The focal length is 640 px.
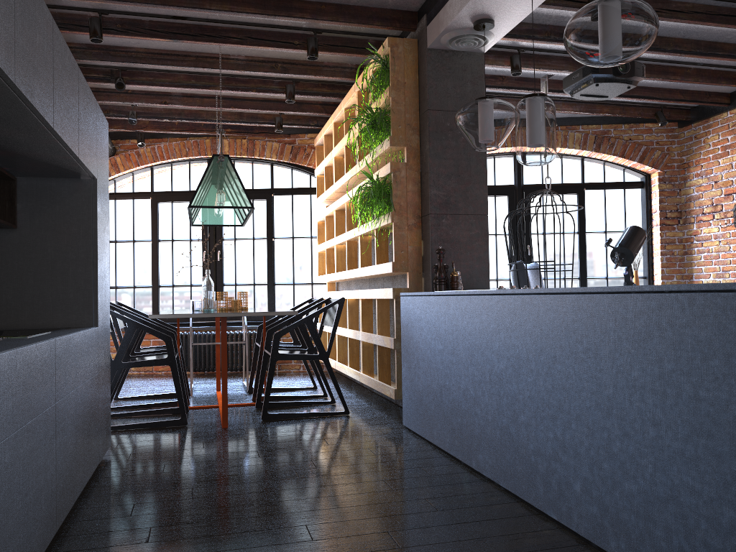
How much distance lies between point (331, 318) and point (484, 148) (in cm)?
164

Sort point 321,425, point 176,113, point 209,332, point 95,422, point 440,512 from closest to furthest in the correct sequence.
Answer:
1. point 440,512
2. point 95,422
3. point 321,425
4. point 176,113
5. point 209,332

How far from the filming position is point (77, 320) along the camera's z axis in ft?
10.1

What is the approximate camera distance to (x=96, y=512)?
249 cm

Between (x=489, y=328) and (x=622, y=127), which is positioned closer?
(x=489, y=328)

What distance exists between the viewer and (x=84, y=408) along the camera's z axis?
2.70m

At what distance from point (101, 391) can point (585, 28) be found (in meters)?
2.74

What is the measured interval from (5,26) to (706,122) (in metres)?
6.64

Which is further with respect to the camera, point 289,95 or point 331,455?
point 289,95

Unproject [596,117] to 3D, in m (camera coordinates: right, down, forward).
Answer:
(2.48, -1.76, 6.91)

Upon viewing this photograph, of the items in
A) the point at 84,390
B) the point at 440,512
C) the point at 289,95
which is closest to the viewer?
the point at 440,512

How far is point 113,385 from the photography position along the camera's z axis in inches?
177

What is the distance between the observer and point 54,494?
2132 millimetres

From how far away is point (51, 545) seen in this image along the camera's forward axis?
215 centimetres

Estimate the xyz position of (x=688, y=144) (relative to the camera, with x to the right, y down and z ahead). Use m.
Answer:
(3.41, -1.45, 6.78)

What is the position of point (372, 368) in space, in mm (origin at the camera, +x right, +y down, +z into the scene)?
(37, 699, 5050)

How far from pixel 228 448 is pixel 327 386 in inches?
56.8

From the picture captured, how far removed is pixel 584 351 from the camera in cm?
209

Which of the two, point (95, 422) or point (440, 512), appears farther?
point (95, 422)

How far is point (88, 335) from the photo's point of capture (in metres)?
2.82

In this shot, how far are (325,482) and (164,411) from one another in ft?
7.09

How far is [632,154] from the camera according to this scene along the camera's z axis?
6888mm

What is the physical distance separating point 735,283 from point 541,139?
1698 millimetres
